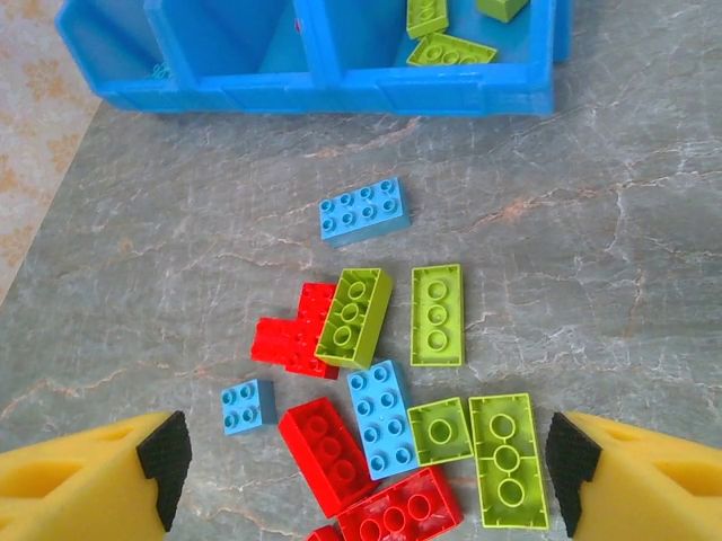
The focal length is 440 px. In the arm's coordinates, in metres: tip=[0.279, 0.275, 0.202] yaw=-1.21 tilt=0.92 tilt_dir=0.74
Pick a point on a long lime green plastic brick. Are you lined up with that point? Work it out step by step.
Long lime green plastic brick: pixel (510, 479)
Where the gripper would land, going straight down: (502, 437)
Gap right in the image ≈ 0.002 m
Gap up in the image ≈ -0.020 m
Image right, in the arm's axes = (cos(yaw), sin(yaw)) = (cos(-1.21), sin(-1.21)) = (0.353, -0.936)
Image up, in the arm's axes = (-sin(yaw), cos(yaw)) = (0.936, 0.353)
Move = gap right × image right + gap up × image up = 0.002 × (0.353, -0.936) + (-0.020) × (0.936, 0.353) = (-0.018, -0.009) m
Target = tip + move = (0.279, 0.275) + (-0.018, -0.009) = (0.261, 0.266) m
Length of the move = √((-0.018)² + (-0.009)²) = 0.02012 m
Lined up (within 0.02 m)? 0.02012 ≥ 0.02, so no
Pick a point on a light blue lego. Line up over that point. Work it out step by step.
Light blue lego: pixel (379, 397)
Where the gripper would land, going straight down: (502, 437)
Gap right in the image ≈ -0.068 m
Gap up in the image ≈ 0.024 m
Image right, in the arm's axes = (cos(yaw), sin(yaw)) = (cos(-1.21), sin(-1.21)) = (0.353, -0.936)
Image up, in the arm's axes = (-sin(yaw), cos(yaw)) = (0.936, 0.353)
Move = gap right × image right + gap up × image up = -0.068 × (0.353, -0.936) + 0.024 × (0.936, 0.353) = (-0.002, 0.072) m
Target = tip + move = (0.279, 0.275) + (-0.002, 0.072) = (0.277, 0.347) m
Length of the move = √((-0.002)² + 0.072²) = 0.072 m
Lined up to begin with (within 0.02 m)? 0.072 ≥ 0.02, so no
